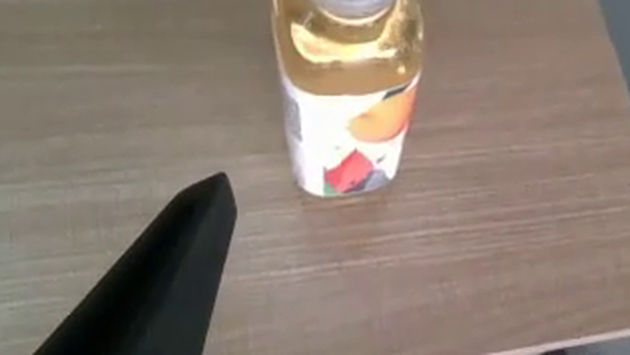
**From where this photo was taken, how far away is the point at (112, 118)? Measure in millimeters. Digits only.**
388

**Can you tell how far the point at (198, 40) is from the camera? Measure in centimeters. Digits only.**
41.3

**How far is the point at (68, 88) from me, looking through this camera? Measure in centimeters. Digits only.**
39.5

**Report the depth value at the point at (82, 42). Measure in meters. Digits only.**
0.408

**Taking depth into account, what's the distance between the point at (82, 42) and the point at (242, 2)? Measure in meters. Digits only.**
0.095

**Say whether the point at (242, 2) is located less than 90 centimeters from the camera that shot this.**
yes

